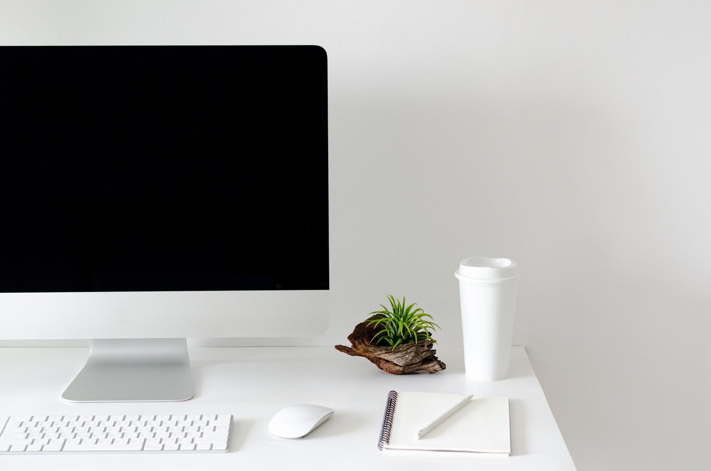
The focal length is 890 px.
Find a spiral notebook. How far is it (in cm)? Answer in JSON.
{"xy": [453, 430], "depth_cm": 107.0}
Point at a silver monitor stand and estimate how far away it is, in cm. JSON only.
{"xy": [133, 371], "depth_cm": 122.0}
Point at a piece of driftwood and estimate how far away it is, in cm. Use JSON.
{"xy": [391, 356], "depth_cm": 122.3}
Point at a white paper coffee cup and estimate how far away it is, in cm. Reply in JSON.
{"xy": [487, 315], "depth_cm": 120.6}
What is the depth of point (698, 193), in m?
1.356
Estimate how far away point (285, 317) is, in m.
1.188
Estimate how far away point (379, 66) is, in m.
1.349
